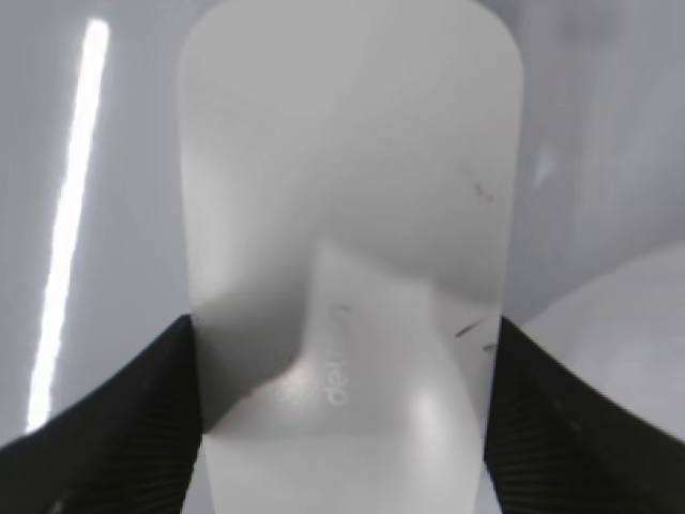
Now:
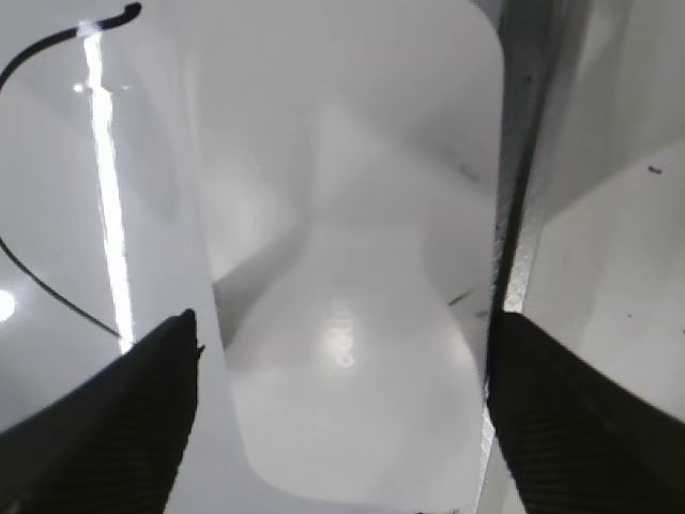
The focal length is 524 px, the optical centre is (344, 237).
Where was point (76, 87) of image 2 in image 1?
out of view
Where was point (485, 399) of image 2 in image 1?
on the gripper
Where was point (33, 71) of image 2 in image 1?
out of view
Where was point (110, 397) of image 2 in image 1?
on the gripper
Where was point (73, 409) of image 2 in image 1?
on the gripper
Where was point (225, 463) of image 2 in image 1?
out of view
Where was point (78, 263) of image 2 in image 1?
out of view
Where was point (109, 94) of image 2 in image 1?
out of view
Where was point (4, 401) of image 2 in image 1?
out of view
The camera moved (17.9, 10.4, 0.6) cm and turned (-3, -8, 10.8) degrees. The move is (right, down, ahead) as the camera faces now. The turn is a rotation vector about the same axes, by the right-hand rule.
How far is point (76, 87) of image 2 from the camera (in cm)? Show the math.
Match in image 1: out of view, so can't triangulate
Estimated depth: about 14.1 cm
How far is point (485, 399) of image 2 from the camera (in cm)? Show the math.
Match in image 1: it moves with the camera, so can't triangulate
Estimated depth: about 12.4 cm
